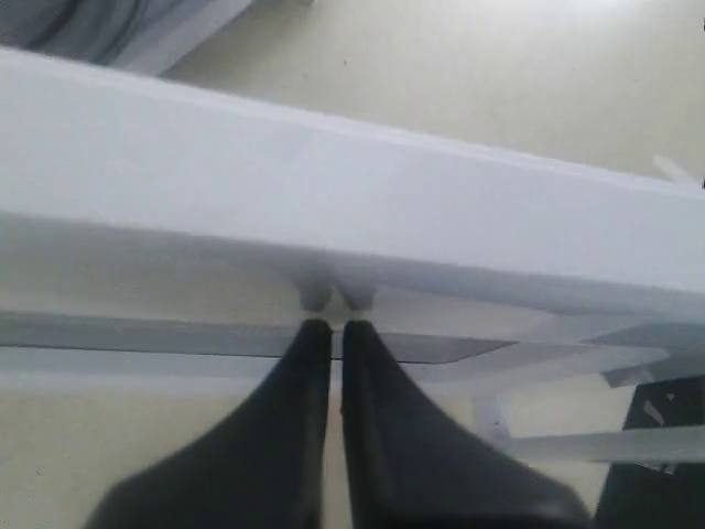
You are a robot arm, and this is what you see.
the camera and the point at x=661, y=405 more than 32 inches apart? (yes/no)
No.
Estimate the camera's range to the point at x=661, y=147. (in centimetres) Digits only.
50.9
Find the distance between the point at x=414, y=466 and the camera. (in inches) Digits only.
2.5
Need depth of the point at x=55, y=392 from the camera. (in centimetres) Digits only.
29.4
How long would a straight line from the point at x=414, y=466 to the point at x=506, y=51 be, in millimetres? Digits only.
488
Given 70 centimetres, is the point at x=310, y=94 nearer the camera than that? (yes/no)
Yes.
